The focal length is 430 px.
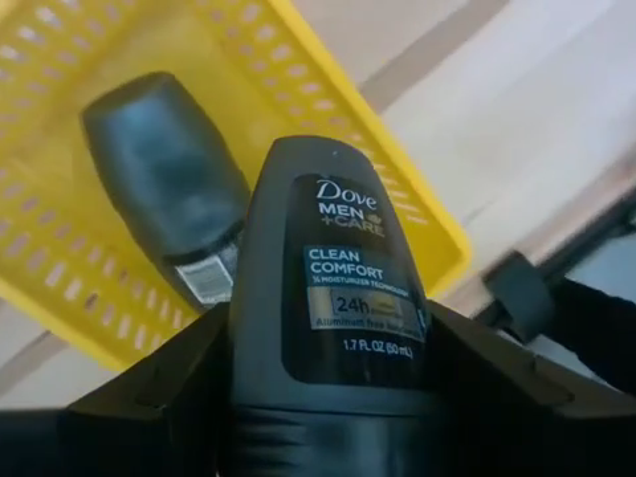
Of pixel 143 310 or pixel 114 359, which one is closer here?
pixel 114 359

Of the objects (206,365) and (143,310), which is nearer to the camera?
(206,365)

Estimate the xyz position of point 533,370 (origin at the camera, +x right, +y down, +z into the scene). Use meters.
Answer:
(0.034, 0.021, 0.070)

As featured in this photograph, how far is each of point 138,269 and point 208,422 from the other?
0.438ft

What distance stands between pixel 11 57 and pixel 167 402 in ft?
0.407

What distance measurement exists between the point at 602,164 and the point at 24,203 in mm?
310

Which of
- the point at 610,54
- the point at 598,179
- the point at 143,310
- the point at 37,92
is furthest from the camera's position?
the point at 598,179

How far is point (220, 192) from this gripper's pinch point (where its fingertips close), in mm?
68

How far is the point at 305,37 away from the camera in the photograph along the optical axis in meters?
0.131

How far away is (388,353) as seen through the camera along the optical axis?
79 mm

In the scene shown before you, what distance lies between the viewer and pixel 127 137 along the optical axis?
0.137 m

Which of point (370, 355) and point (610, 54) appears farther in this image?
point (610, 54)

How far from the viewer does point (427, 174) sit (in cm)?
23.3

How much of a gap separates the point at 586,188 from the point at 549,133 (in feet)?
0.168

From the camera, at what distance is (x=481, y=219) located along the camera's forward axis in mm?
256

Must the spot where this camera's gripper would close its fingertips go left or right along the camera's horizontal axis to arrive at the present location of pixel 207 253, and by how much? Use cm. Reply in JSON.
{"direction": "left", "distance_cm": 4.4}

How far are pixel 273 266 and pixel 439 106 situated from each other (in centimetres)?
16.9

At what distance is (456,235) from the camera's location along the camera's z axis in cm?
16.3

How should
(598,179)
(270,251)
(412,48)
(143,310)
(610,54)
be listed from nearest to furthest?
(270,251)
(143,310)
(412,48)
(610,54)
(598,179)

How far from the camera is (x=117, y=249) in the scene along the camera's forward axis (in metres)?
0.183

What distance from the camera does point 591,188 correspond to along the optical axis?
276mm

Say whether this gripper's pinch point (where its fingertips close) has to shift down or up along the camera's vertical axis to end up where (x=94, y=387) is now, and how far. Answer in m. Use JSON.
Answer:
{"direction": "down", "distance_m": 0.054}

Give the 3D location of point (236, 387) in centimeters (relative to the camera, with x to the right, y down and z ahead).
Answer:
(-1.4, 2.6, 7.5)

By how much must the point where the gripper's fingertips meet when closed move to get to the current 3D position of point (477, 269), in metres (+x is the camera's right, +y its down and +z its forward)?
(0.093, -0.001, 0.155)

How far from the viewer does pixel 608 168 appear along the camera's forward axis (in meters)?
0.276

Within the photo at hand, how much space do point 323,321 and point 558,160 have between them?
9.34 inches

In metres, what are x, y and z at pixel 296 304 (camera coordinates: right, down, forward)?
(-0.004, 0.012, 0.080)
